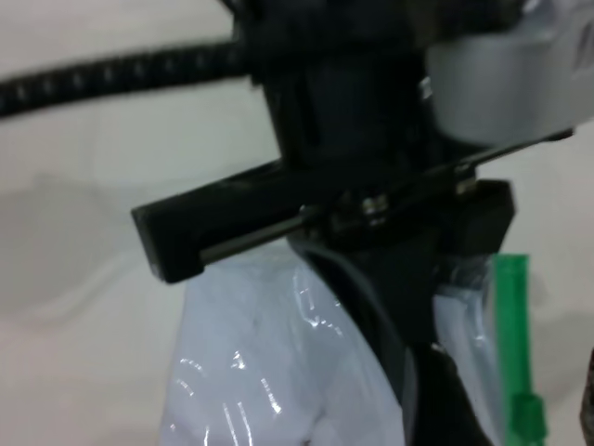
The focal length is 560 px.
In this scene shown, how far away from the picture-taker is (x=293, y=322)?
347mm

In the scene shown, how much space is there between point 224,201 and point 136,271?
0.279m

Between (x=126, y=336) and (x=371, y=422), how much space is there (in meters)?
0.167

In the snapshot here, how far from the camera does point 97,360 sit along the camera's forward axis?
36.6 centimetres

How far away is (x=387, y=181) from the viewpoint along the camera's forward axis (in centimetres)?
13.8

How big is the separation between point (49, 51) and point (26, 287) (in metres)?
0.259

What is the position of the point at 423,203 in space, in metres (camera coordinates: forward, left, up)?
(0.153, -0.036, 0.006)

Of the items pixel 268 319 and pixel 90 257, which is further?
pixel 90 257

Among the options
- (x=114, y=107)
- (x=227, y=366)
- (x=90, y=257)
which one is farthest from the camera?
(x=114, y=107)

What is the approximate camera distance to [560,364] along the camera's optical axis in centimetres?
29.5

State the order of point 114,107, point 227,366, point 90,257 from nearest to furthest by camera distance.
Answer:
point 227,366 → point 90,257 → point 114,107

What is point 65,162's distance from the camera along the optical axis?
18.49 inches

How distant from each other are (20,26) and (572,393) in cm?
59.4

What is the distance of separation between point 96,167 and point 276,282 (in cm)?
19.4

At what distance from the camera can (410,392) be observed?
11.1cm

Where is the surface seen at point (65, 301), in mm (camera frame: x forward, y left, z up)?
(397, 158, -51)

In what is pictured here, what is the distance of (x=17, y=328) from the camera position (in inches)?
15.58

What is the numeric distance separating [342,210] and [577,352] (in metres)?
0.214

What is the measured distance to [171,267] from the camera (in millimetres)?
132

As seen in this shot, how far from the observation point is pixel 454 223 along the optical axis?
152 mm

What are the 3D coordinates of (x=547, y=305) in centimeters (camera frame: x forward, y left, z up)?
(31.3, -14.0, -4.3)

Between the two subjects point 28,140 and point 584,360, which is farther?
point 28,140
